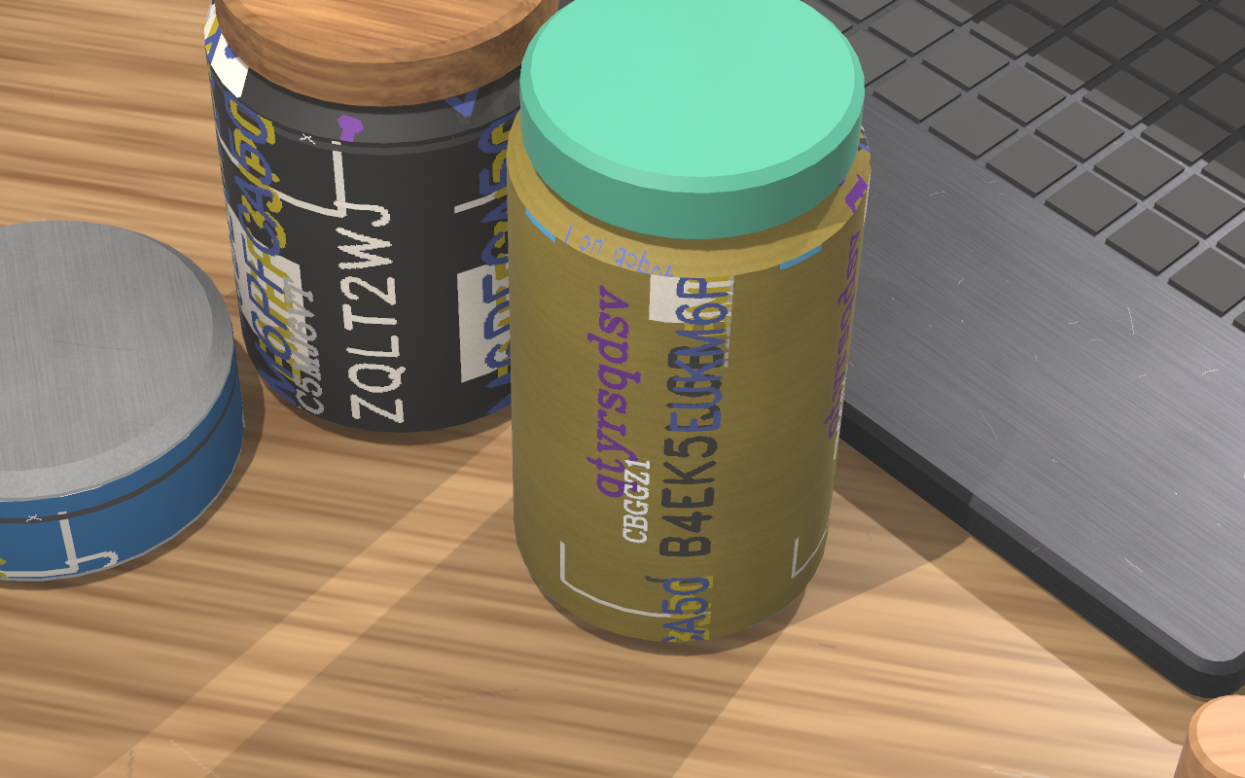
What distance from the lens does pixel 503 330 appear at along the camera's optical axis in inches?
21.85

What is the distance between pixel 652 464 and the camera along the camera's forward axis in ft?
1.599

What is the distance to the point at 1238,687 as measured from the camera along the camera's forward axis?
0.525 metres

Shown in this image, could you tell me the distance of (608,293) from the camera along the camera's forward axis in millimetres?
458

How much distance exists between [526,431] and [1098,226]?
175 millimetres

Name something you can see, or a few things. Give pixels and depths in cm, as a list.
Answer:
- jar (681, 305): 45.6 cm

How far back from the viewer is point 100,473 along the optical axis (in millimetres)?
522

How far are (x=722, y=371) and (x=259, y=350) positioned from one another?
145 mm

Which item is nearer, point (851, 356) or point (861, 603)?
point (861, 603)

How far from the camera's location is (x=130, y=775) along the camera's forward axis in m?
0.508

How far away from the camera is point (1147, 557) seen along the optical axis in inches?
21.16

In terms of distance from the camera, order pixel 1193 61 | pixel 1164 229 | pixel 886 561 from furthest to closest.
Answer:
pixel 1193 61 → pixel 1164 229 → pixel 886 561

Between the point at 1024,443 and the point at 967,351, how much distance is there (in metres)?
0.031

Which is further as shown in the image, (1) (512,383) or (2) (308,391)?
(2) (308,391)

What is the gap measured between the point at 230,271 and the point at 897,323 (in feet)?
0.533

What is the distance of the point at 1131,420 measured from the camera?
565mm

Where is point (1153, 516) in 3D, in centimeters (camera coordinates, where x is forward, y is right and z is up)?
(54.5, 11.6, -2.8)

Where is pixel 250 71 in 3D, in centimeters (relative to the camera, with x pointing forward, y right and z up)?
(51.3, -7.6, 6.5)
